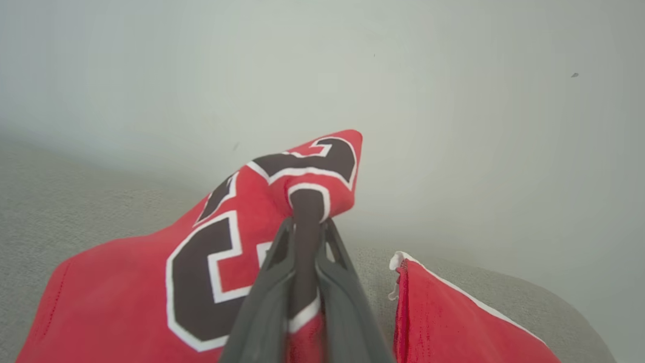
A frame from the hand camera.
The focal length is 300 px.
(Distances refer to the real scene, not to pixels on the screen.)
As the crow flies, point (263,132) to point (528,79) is 34 cm.
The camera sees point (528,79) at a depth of 36 cm.
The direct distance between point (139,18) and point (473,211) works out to 52 cm.
